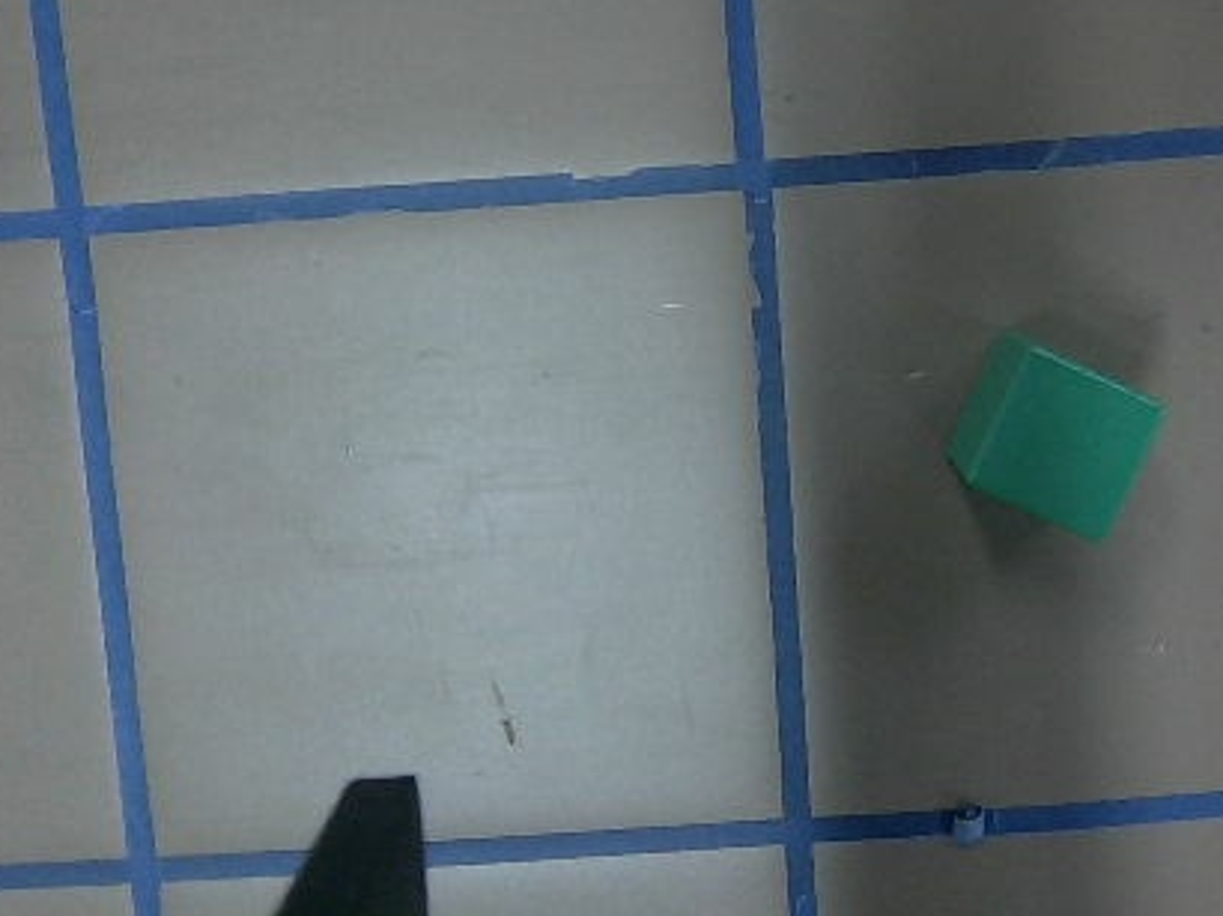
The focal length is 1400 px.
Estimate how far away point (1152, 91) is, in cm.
46.9
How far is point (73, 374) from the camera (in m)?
0.485
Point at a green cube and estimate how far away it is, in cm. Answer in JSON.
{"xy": [1054, 434], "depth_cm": 44.0}
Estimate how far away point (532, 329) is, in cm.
48.3
